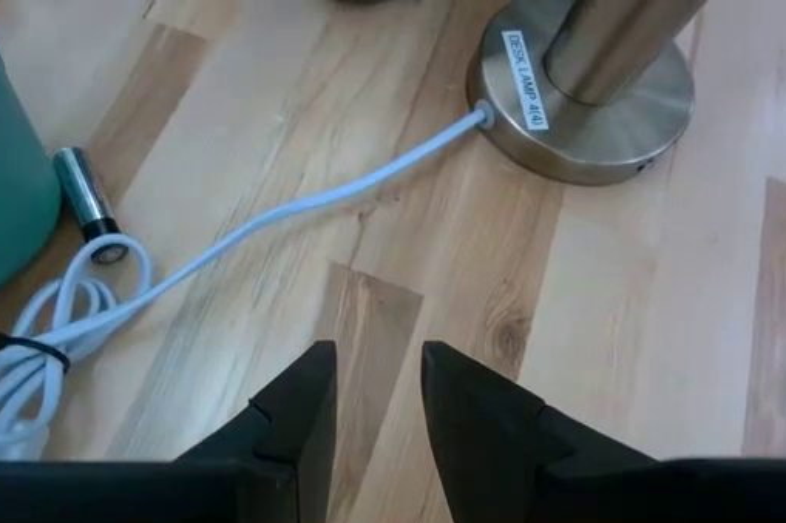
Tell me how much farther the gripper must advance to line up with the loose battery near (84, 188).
Still 10cm.
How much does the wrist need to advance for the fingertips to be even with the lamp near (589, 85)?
The lamp near (589, 85) is 13cm ahead.
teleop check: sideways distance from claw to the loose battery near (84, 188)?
My estimate is 11cm to the left.
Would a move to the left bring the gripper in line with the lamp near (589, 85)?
Nope.
